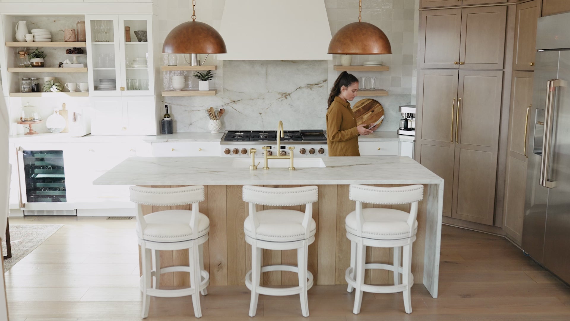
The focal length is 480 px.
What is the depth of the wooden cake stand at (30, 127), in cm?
556.6
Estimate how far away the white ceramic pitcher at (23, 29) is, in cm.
533.6
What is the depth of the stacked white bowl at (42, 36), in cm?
532.0
